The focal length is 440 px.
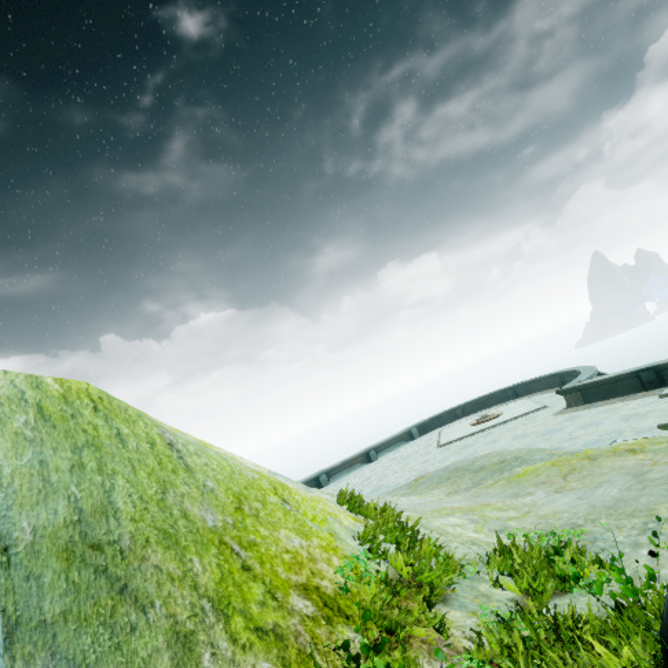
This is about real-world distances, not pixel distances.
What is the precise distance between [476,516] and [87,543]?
259 inches

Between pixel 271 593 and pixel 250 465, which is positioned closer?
pixel 271 593

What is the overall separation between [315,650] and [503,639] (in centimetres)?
161

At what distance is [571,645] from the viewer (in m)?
3.28

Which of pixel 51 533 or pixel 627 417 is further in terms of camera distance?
pixel 627 417

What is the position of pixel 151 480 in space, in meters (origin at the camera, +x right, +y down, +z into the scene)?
(-1.89, 1.54, 4.60)

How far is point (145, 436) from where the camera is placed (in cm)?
502

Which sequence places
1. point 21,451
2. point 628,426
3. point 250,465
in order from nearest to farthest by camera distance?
point 21,451, point 250,465, point 628,426

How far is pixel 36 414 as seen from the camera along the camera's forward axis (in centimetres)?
456

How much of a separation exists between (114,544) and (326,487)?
21.9 metres

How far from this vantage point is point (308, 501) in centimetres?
580

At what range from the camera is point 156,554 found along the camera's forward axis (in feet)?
12.9

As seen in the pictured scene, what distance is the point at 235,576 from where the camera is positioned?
409cm

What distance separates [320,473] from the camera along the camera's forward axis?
25075 mm

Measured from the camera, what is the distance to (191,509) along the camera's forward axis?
4538 mm

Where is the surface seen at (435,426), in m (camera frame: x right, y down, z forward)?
(6.96, 6.47, 29.96)

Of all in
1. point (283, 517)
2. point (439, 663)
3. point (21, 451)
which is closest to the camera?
point (439, 663)

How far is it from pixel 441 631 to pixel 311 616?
1.31m

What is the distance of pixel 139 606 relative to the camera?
3.57m

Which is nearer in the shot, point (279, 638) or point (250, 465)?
point (279, 638)

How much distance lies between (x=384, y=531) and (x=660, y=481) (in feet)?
17.0

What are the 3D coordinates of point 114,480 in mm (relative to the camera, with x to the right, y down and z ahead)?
(-2151, 1454, 4349)

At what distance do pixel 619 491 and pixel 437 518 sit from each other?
10.3ft
